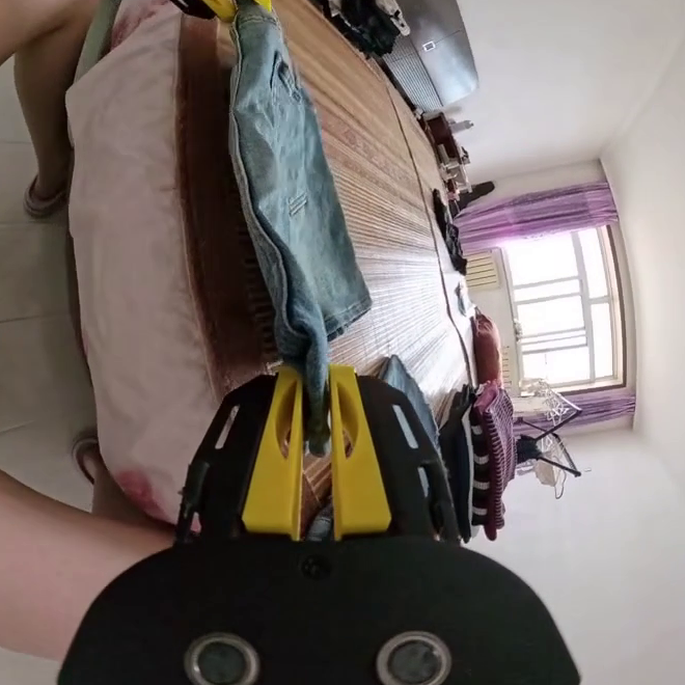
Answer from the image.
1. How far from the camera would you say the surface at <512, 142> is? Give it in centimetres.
about 337.0 cm
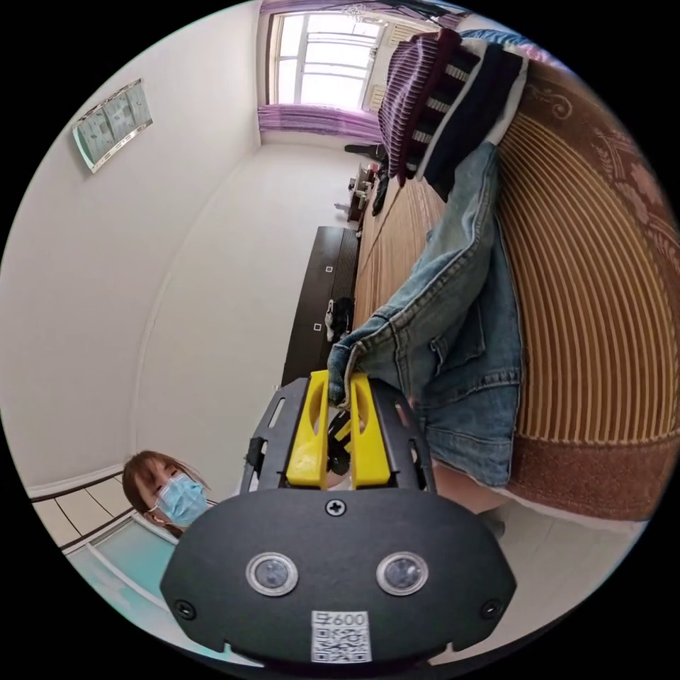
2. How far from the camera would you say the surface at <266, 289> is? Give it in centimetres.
about 272.5 cm
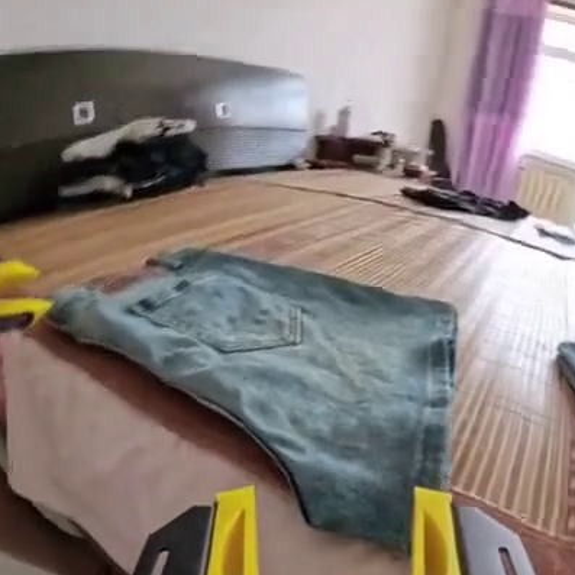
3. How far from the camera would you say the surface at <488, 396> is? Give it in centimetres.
about 48.5 cm
